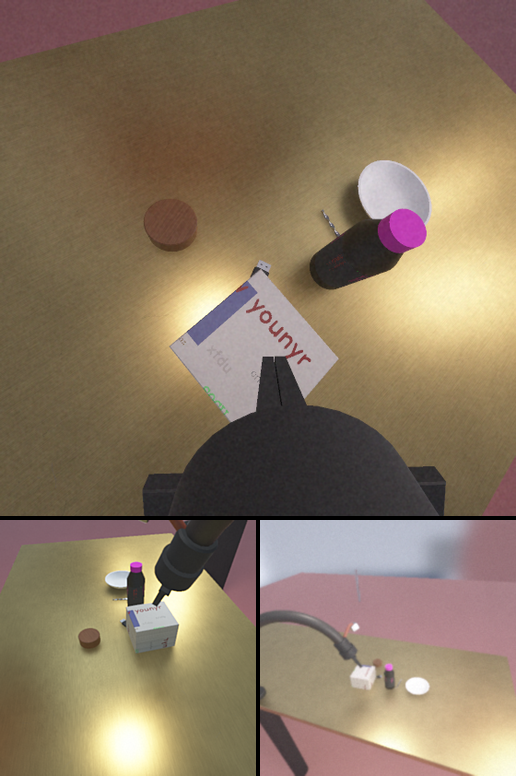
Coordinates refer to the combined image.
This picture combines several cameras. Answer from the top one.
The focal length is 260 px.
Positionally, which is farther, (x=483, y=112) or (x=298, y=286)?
(x=483, y=112)

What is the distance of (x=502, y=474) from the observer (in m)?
0.273

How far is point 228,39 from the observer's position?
37.0 centimetres

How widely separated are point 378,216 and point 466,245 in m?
0.135

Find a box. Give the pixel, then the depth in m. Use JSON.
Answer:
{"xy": [244, 343], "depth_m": 0.193}

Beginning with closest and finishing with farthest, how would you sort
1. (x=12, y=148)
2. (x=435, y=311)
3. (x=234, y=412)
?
(x=234, y=412) < (x=12, y=148) < (x=435, y=311)

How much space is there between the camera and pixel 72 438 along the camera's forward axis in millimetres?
209

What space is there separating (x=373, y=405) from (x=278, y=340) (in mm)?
151

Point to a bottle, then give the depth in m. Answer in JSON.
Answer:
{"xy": [367, 249], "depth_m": 0.204}

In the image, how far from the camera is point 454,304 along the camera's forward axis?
32.2 cm

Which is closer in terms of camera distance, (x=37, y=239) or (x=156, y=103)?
(x=37, y=239)

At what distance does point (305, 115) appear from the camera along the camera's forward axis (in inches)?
14.14

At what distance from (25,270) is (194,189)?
174mm

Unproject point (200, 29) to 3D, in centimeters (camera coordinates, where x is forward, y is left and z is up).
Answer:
(36.4, 8.0, 32.0)

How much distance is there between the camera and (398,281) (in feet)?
1.031

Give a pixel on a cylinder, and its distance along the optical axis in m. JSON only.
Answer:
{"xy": [170, 225], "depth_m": 0.254}

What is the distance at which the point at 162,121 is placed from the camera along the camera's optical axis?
309 mm

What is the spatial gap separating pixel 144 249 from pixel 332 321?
0.692ft

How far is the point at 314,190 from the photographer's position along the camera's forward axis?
0.327 metres

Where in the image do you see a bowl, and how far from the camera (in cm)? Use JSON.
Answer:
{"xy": [393, 191], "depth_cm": 34.8}

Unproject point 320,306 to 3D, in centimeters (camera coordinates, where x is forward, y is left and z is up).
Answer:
(28.5, -6.9, -5.3)
